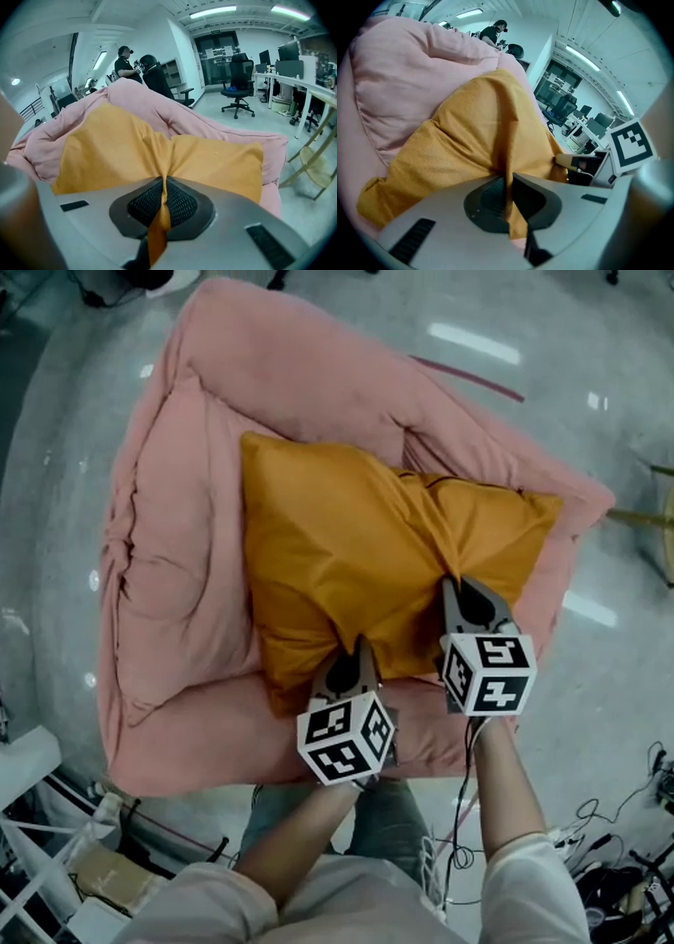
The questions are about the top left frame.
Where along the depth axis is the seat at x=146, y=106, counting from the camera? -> Somewhere near 10.6in.
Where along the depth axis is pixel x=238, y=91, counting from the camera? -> Somewhere near 43.7in.
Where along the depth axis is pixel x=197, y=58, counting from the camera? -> Somewhere near 106.5in.
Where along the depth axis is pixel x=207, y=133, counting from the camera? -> Somewhere near 9.5in.
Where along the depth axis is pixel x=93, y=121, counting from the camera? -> Somewhere near 5.9in.
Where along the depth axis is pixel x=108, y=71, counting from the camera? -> Somewhere near 94.8in.
